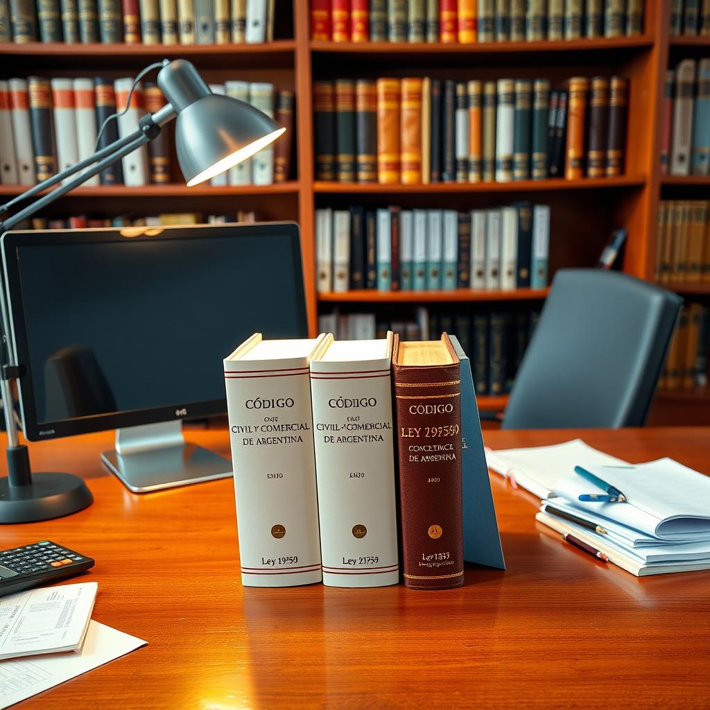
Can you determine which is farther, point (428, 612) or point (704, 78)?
point (704, 78)

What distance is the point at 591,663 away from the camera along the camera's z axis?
0.74 meters

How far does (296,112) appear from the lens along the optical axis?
8.05 ft

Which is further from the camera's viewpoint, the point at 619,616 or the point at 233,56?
the point at 233,56

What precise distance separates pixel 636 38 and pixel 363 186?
0.96 meters

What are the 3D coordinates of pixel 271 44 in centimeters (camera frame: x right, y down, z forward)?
(-26, -95, 230)

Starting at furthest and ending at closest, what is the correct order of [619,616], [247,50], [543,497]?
[247,50], [543,497], [619,616]

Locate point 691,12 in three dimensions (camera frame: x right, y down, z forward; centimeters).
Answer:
(107, -109, 240)

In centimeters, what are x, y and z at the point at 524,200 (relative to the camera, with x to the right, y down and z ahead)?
(62, -56, 274)

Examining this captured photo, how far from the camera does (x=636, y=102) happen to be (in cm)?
246

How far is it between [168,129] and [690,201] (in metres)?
1.79

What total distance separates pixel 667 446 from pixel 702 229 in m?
1.42

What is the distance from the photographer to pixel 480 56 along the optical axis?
249cm

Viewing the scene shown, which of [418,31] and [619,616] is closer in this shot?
[619,616]

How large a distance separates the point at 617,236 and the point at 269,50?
4.29 ft

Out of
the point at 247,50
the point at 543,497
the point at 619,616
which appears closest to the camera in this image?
the point at 619,616

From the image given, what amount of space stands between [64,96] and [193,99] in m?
1.56

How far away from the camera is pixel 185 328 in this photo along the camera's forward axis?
1.33 metres

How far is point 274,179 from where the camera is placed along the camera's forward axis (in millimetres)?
2443

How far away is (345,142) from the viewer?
243 cm

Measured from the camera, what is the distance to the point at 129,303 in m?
1.29

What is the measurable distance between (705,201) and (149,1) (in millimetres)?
1929

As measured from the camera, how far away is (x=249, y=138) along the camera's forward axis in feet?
3.34
